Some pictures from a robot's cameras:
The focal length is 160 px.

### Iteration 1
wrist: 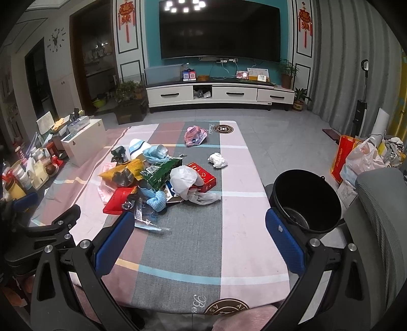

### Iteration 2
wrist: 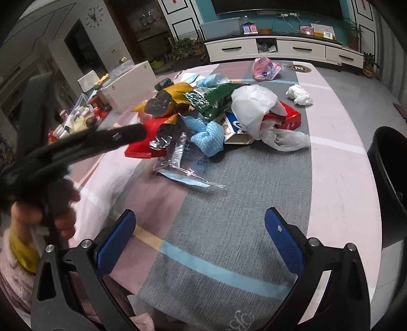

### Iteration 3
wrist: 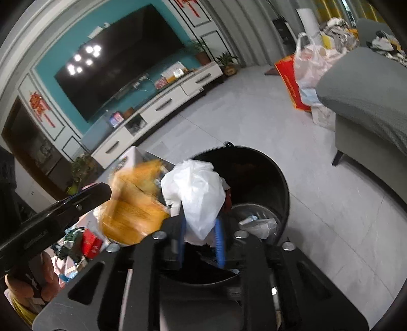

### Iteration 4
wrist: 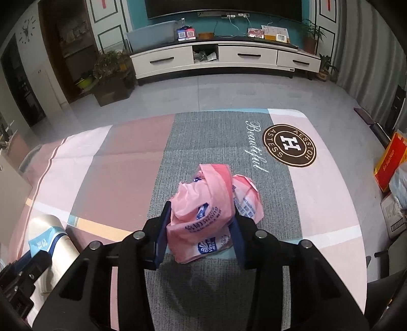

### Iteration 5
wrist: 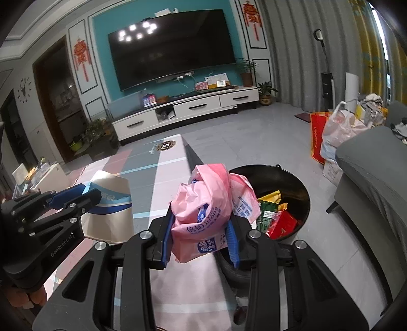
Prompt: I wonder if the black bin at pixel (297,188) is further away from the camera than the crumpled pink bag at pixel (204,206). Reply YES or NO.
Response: YES.

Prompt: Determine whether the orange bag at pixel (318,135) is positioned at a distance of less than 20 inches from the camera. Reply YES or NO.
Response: NO.

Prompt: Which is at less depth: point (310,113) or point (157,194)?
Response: Point (157,194).

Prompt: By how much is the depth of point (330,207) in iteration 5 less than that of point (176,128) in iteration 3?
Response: 39.8 inches.

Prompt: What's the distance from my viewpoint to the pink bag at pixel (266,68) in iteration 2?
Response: 12.2 inches.

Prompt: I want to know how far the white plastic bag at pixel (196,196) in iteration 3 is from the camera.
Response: 4.3 inches.

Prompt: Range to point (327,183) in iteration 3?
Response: 18.6 inches.

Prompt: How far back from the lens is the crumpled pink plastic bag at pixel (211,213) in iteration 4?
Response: 3.6 inches.

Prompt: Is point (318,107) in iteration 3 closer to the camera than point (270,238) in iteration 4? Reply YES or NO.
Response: NO.

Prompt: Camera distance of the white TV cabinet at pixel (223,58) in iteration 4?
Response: 47.2 inches.

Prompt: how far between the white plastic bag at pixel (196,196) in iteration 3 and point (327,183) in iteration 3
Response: 24.5 inches.

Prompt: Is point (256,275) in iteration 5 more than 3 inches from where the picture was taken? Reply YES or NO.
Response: NO.

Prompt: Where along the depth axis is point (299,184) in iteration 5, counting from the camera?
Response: 11.8 inches.

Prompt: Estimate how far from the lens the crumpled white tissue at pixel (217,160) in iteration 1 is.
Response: 17.4 inches.

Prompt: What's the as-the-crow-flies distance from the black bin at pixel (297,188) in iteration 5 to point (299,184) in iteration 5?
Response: 0.5 inches.

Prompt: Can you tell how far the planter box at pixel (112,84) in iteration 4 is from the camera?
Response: 44.9 inches.

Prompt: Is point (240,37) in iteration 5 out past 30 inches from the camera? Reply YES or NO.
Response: YES.

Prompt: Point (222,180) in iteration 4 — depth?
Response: 4.1 inches.

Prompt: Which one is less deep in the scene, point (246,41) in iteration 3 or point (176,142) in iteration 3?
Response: Point (176,142) in iteration 3.

